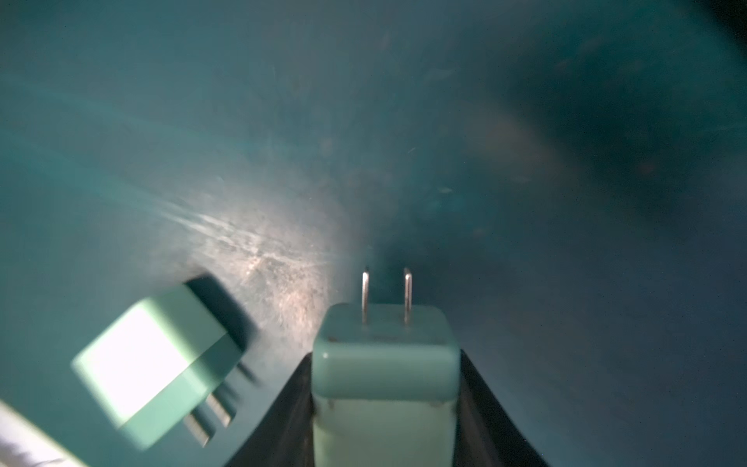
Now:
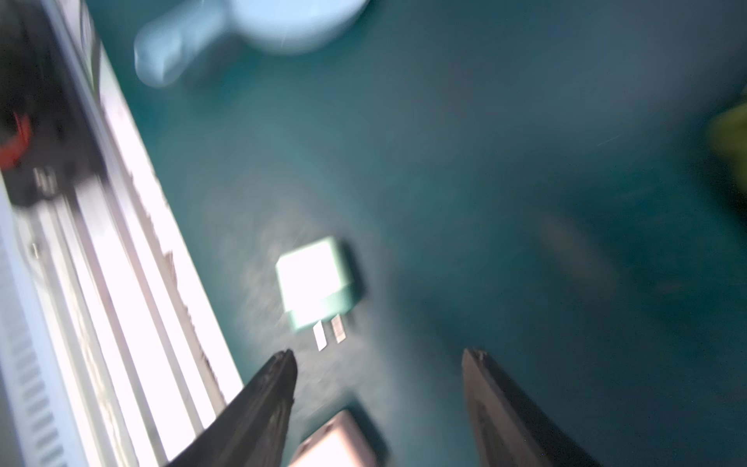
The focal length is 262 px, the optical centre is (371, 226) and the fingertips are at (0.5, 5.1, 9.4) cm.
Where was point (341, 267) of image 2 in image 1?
[185, 328]
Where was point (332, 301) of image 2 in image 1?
[189, 384]
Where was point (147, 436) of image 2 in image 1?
out of view
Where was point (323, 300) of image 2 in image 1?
[168, 394]
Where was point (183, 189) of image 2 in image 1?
out of view
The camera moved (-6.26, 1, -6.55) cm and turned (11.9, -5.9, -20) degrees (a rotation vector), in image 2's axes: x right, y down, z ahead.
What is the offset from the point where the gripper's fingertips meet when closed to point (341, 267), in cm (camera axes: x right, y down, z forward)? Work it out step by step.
In image 1: (185, 328)
Lens distortion: small
Without the rotation = (185, 328) rotated by (-11.9, 5.9, 20) degrees = (178, 316)
Shift in x = 178 - 341 = -163 px
Pixels from centre = 178 - 371 = -193 px
Depth = (focal length * move right - pixels from centre * move ahead) / shift = (262 * (-6.26) - (-193) * (-6.55)) / (-163) = (-1640.12 - 1264.15) / (-163) = -2904.27 / (-163) = 17.8 cm
Right of the camera ~ -2.1 cm
Down from the camera ~ 2.6 cm
From the fingertips = (right, down, depth) - fingertips = (-2.1, 2.6, 17.8) - (0.5, 5.1, 9.4) = (-2.6, -2.5, 8.4) cm
Between the fingers? no
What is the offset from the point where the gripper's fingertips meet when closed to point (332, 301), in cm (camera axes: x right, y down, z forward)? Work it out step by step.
In image 1: (189, 384)
Lens distortion: small
Without the rotation = (189, 384) rotated by (-11.9, 5.9, 20) degrees = (153, 375)
Shift in x = 153 - 332 = -179 px
Pixels from centre = 153 - 371 = -218 px
Depth = (focal length * move right - pixels from centre * move ahead) / shift = (262 * (-6.26) - (-218) * (-6.55)) / (-179) = (-1640.12 - 1427.9) / (-179) = -3068.02 / (-179) = 17.1 cm
Right of the camera ~ -2.6 cm
Down from the camera ~ 4.6 cm
From the fingertips = (right, down, depth) - fingertips = (-2.6, 4.6, 17.1) - (0.5, 5.1, 9.4) = (-3.1, -0.5, 7.7) cm
Between the fingers? no
